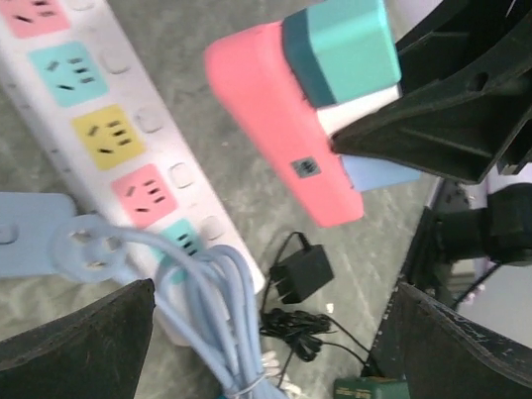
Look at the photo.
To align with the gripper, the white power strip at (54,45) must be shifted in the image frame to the right.
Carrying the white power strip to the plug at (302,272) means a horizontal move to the right in the frame.
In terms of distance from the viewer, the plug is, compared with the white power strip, farther.
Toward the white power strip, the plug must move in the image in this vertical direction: up.
